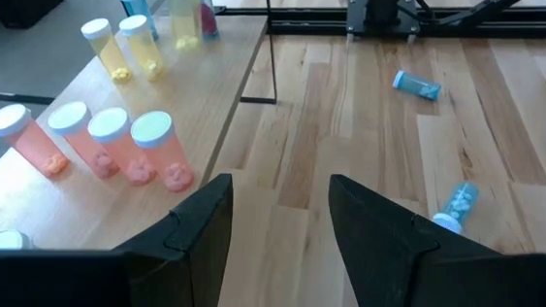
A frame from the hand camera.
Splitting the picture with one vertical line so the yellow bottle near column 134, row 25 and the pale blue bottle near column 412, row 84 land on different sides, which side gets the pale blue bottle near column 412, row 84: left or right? Right.
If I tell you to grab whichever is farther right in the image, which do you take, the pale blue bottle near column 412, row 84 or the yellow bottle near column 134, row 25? The pale blue bottle.
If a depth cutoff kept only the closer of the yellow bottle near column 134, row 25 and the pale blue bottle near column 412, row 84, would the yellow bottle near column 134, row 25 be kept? Yes.
